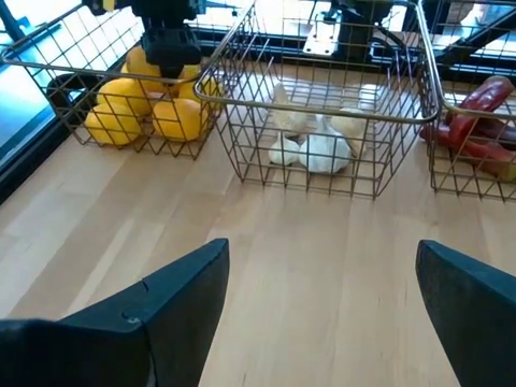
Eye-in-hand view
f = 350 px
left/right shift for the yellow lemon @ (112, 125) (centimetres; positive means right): -23
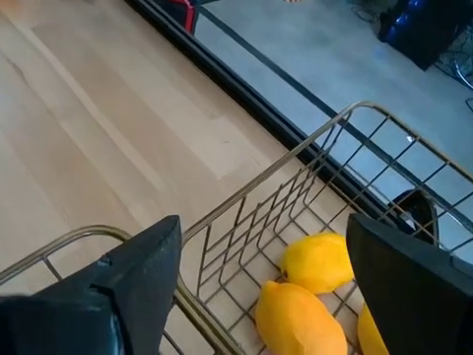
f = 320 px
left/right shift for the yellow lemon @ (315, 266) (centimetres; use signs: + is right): 6
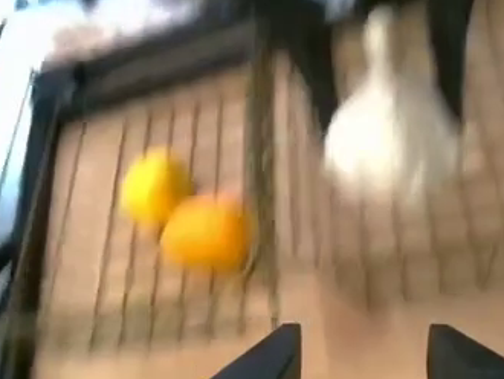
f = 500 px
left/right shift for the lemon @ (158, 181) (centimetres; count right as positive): -14
